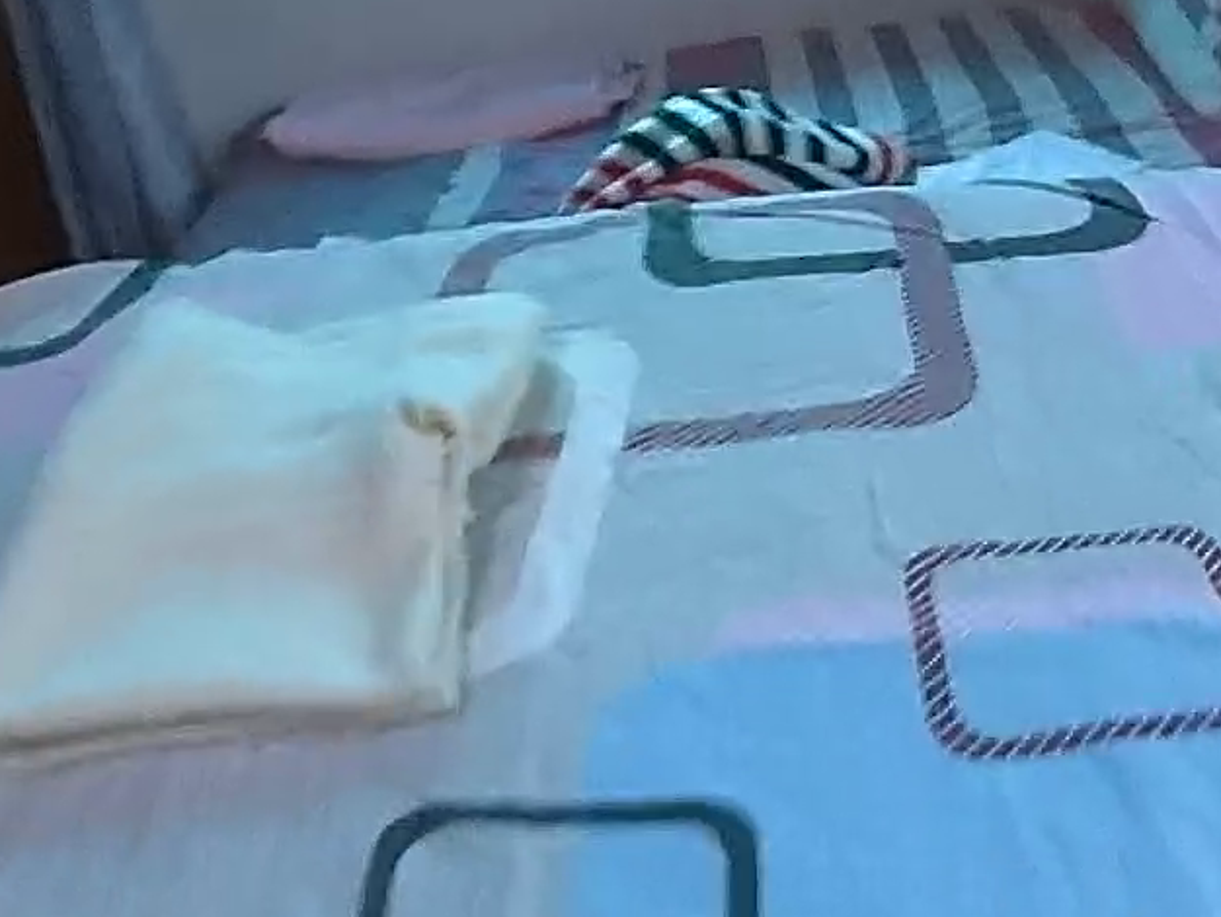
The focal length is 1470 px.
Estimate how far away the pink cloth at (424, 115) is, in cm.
201.0
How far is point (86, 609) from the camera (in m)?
0.478
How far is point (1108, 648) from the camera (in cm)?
36.5
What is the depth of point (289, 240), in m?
1.674
